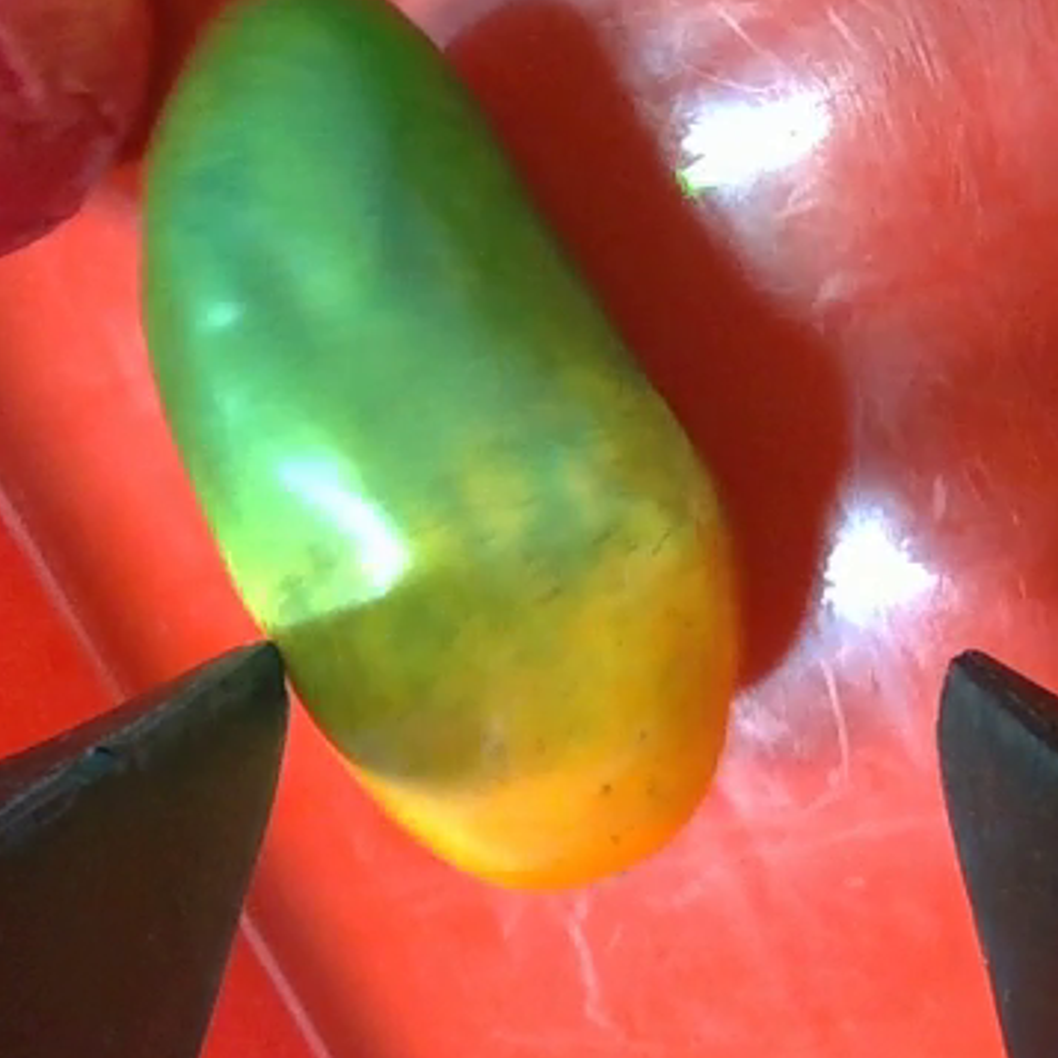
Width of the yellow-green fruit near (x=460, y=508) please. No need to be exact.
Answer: Looks like 5 cm.
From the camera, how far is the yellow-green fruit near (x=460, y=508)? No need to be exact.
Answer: 13 cm, roughly.
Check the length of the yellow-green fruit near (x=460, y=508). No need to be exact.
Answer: I make the yellow-green fruit near (x=460, y=508) about 11 cm.
